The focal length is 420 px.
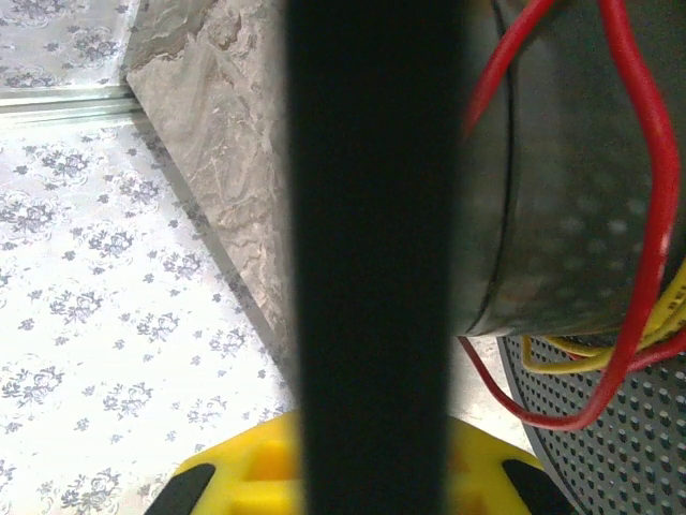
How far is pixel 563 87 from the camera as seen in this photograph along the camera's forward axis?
0.232ft

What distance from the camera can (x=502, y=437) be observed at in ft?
1.151

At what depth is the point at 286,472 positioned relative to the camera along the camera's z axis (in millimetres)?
74

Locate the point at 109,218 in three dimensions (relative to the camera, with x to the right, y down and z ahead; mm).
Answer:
(-295, -49, 516)

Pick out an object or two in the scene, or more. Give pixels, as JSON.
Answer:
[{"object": "red wire", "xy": [665, 166]}, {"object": "spool", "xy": [568, 215]}, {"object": "cables", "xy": [584, 359]}]

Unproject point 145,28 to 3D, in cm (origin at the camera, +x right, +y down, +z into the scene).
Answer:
(-23.0, -26.0, 47.1)

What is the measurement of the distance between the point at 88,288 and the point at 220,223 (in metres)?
0.162

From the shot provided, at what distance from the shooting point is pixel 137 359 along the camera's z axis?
47.0cm

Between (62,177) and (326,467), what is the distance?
589 mm

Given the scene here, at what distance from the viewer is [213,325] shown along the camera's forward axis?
539 millimetres

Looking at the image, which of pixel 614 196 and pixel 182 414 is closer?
pixel 614 196

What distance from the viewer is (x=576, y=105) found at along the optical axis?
71 millimetres

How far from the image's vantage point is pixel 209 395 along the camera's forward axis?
50.1 cm

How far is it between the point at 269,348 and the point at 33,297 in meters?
0.273

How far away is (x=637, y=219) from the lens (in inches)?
2.95

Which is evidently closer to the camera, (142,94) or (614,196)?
(614,196)

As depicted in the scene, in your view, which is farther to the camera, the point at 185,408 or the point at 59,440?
the point at 185,408

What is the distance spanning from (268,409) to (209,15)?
448 mm
